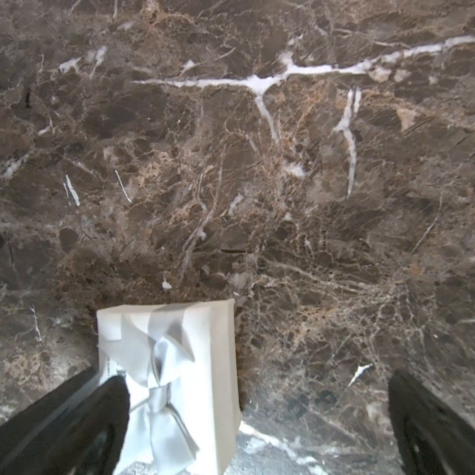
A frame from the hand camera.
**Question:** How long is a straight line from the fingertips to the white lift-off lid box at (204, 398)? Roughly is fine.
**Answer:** 6 centimeters.

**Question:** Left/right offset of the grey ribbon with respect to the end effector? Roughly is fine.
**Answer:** Left by 6 centimeters.

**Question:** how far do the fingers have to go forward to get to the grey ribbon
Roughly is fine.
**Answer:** 4 centimeters.

